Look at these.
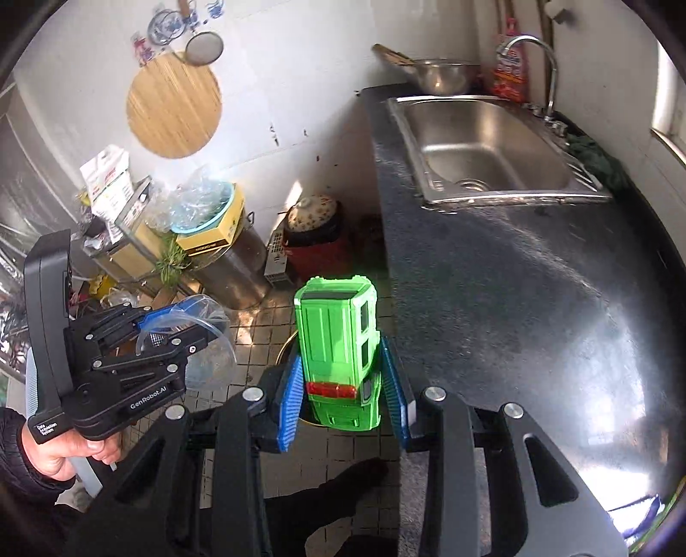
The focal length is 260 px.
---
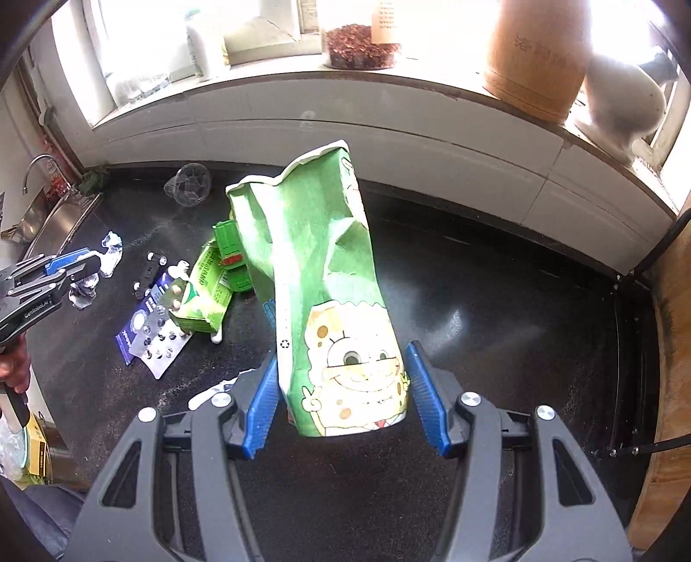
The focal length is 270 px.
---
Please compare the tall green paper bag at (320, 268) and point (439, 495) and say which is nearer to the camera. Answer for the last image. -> tall green paper bag at (320, 268)
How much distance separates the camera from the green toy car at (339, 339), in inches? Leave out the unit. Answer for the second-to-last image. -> 3.9
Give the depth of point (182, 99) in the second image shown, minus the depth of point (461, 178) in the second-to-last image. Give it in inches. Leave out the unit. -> -14.8
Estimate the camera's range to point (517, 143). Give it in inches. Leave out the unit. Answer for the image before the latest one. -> 20.0
